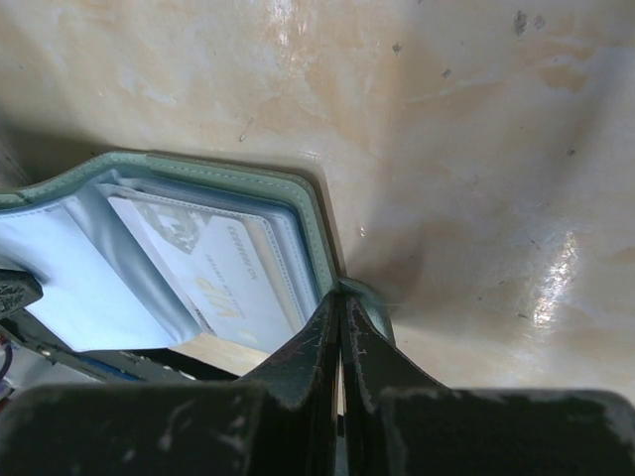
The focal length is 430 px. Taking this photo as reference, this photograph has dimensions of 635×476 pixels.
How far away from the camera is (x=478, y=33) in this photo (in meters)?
0.07

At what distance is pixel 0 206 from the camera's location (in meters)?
0.16

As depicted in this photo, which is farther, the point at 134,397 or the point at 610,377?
the point at 610,377

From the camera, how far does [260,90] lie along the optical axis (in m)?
0.10

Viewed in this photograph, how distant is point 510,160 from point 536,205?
0.01 meters

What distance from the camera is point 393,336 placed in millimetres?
154

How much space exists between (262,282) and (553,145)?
0.331 ft

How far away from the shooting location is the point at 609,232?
0.286 feet

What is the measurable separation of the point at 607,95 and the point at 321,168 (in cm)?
6.5

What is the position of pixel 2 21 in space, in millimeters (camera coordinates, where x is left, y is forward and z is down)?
(86, 124, -59)

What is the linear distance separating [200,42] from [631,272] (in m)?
0.11

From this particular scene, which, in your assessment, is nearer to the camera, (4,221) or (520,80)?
(520,80)

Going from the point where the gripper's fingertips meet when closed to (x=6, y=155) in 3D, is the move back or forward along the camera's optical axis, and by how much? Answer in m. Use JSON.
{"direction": "forward", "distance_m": 0.034}

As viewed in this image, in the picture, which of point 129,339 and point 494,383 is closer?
point 494,383

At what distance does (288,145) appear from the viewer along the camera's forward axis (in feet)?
0.36

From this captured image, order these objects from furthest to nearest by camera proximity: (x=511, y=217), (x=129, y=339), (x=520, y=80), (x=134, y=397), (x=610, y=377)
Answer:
(x=129, y=339) > (x=610, y=377) > (x=511, y=217) > (x=520, y=80) > (x=134, y=397)

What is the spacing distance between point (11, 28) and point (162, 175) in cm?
5.4

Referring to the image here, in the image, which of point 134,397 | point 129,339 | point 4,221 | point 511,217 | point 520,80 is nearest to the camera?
point 134,397

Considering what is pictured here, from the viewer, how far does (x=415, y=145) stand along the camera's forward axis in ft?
0.31

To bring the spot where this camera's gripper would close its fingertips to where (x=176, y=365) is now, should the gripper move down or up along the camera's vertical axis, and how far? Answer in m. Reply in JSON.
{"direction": "down", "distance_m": 0.071}

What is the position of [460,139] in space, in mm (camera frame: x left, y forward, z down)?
(-30, 88, -21)

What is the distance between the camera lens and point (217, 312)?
0.18m

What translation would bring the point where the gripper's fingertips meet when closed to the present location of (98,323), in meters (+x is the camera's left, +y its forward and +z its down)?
(0.103, 0.044, 0.016)

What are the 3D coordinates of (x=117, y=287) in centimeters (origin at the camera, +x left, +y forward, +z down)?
(7.7, 17.3, 1.9)

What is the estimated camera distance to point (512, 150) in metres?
0.08

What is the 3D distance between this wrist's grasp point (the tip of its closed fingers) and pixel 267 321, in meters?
0.04

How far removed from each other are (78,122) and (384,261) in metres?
0.11
